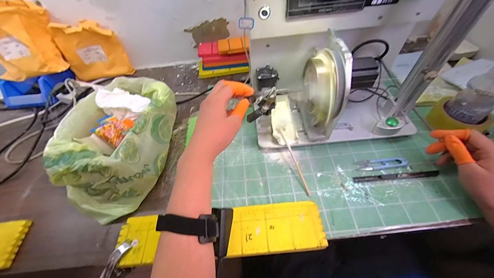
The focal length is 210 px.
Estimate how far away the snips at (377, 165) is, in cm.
43.1
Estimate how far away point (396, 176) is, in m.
0.412
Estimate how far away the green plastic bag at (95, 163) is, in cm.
44.2
